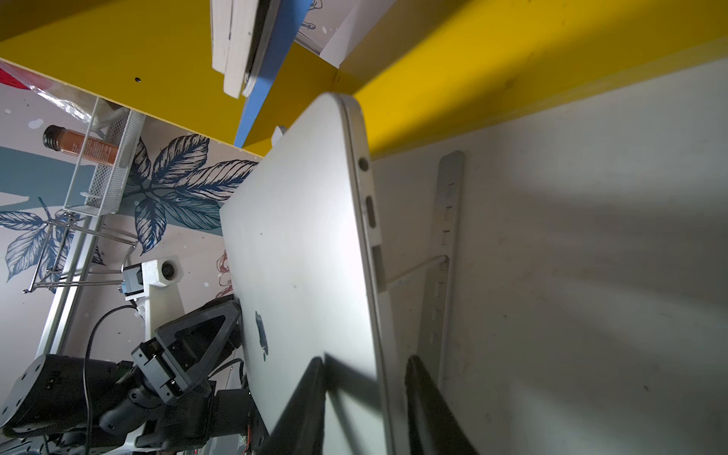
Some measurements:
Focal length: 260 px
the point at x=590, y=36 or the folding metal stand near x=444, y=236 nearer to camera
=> the point at x=590, y=36
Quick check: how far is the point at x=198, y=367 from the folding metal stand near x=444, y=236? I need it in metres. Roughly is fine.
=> 0.27 m
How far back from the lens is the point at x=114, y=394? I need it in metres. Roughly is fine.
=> 0.28 m
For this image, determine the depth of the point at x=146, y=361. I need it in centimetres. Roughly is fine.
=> 25 cm
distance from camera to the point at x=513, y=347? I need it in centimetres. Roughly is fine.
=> 14 cm
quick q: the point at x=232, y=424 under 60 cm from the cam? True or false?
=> true
